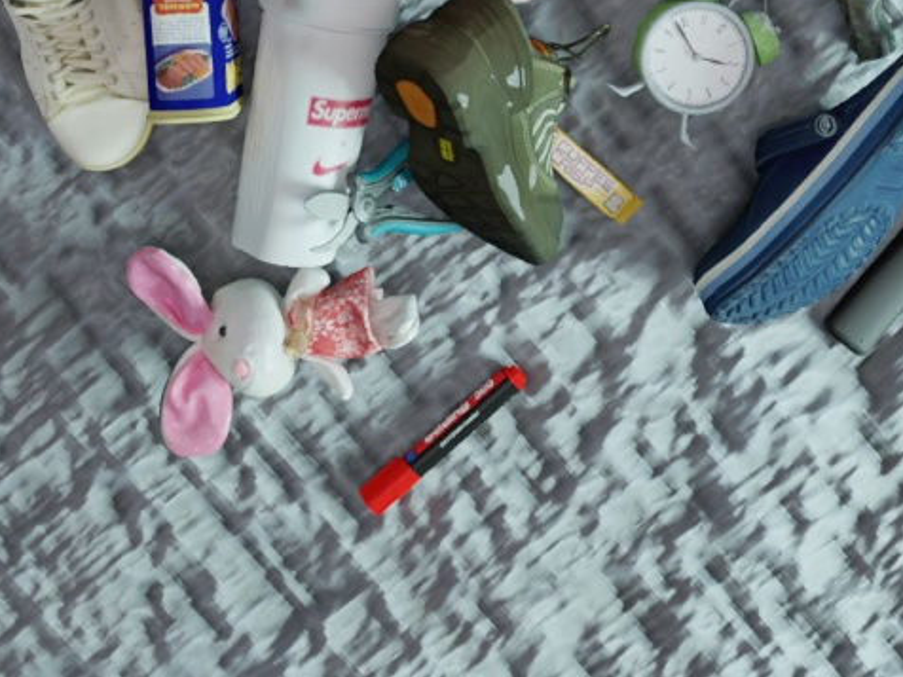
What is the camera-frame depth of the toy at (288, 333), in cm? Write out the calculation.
Edge pixels: (139, 298), (416, 298)
Actual size across the line of sight ~ 19.1 cm
Size in the image = 416 - 139 = 277 px
Focal length ~ 1740 px
Depth = focal length * actual size / size in the image = 1740 * 19.1 / 277 = 120.0 cm
